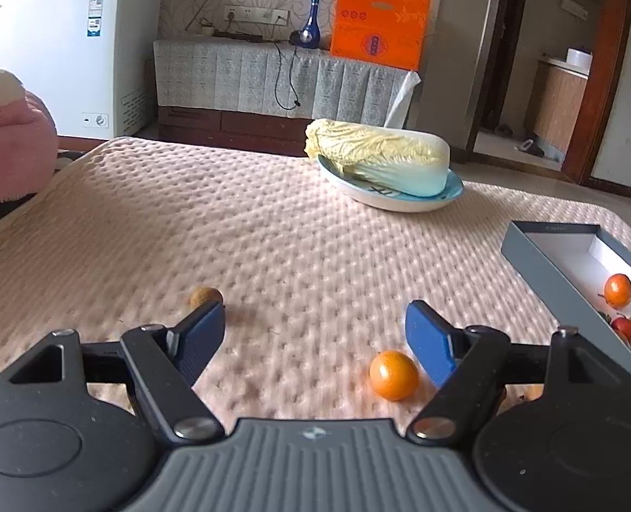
Q: In this picture, how far from the camera is point (473, 300) (m)?
A: 0.36
Q: Would point (573, 393) be more than 0.1 m from the camera in this shot? (yes/no)
A: no
Q: What's the range from the camera to point (53, 85) (m)?
A: 1.46
Q: Which sits closer to the camera, point (572, 59) or point (619, 126), in this frame?
A: point (619, 126)
